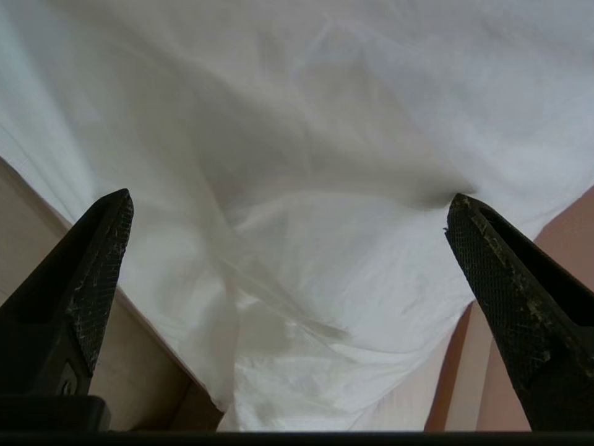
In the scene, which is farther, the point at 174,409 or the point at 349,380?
the point at 174,409

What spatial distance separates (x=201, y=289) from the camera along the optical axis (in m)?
0.347

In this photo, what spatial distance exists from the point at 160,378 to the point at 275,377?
1.106m

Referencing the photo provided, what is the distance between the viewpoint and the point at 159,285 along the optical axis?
14.32 inches

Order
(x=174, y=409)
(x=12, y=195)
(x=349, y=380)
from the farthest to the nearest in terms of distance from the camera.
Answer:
(x=174, y=409)
(x=12, y=195)
(x=349, y=380)

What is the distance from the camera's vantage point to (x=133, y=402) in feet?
4.023

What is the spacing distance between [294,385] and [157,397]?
1.191m

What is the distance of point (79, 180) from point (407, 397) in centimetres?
134.3

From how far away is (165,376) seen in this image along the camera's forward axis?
4.481 ft

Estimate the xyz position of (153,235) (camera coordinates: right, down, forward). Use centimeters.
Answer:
(-11.1, 0.9, 30.1)

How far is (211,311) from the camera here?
38.9 centimetres

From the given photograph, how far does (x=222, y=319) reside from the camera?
0.400m

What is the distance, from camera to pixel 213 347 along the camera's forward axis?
0.499m

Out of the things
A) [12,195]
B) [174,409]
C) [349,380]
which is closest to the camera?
[349,380]

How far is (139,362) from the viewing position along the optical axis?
1.168 metres

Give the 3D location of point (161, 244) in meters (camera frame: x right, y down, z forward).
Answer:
(-0.108, 0.018, 0.310)

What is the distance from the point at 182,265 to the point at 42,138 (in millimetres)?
140

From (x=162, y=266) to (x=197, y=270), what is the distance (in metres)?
0.036

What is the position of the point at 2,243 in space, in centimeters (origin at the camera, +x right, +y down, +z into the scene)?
(-48.9, 3.5, 62.4)

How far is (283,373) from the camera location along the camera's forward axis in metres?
0.380

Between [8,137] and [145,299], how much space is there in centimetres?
21.2
